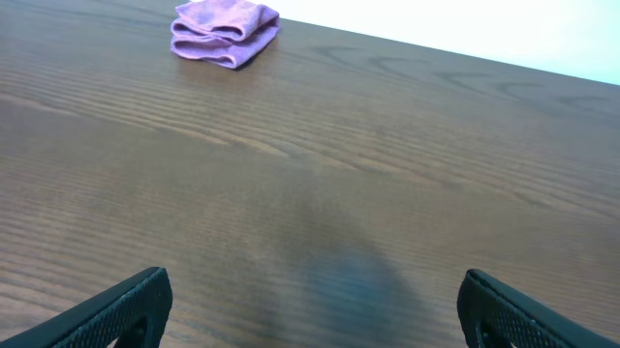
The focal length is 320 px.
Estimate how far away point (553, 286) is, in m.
0.260
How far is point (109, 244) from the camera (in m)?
0.232
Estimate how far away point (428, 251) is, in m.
0.266
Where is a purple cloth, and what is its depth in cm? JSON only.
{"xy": [223, 29], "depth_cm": 40.6}
